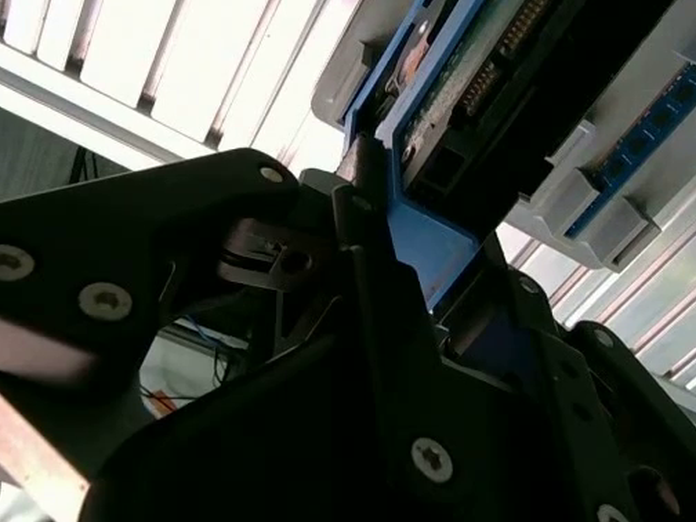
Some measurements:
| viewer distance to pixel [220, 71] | 287mm. |
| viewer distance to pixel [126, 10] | 272mm. |
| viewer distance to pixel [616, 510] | 70mm. |
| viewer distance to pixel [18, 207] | 77mm. |
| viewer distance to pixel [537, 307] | 116mm. |
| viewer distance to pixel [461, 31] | 135mm. |
